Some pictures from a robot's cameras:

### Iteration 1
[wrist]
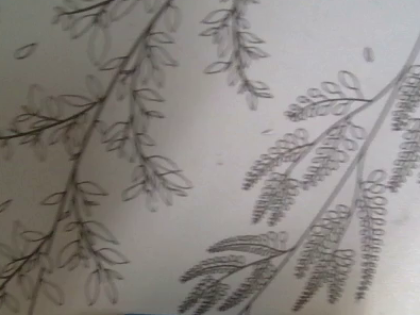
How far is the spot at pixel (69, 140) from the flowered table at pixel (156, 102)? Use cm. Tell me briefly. It's about 2 cm.
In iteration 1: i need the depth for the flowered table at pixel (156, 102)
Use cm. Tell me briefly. It's roughly 10 cm from the lens.
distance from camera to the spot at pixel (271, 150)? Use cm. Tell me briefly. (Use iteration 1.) Depth: 9 cm.

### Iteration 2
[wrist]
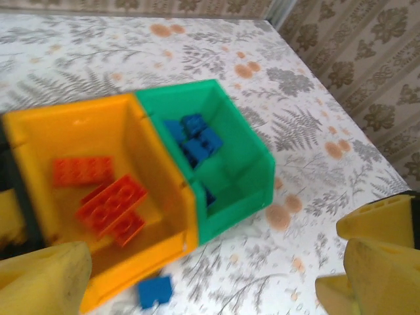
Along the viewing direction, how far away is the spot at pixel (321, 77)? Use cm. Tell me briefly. 69 cm, roughly.
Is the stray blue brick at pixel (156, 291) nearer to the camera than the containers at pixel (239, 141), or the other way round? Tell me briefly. The stray blue brick is closest.
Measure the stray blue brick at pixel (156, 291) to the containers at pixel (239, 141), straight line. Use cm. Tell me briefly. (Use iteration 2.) roughly 20 cm
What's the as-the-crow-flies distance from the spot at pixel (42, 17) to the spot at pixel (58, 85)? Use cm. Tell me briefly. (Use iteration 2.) roughly 14 cm

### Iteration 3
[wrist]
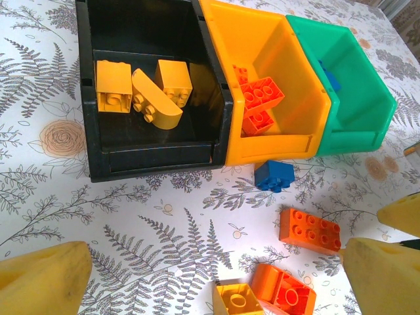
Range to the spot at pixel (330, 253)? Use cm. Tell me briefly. Approximately 27 cm.
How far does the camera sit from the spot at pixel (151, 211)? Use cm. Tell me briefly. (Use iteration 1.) 9 cm.
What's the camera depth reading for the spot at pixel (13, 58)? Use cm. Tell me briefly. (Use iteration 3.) The camera is 25 cm from the spot at pixel (13, 58).
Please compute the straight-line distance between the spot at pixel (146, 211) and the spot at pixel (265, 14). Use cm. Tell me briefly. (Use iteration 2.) Best guess: 67 cm.
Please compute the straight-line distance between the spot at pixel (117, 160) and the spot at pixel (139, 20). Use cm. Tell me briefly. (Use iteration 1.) That's roughly 3 cm.
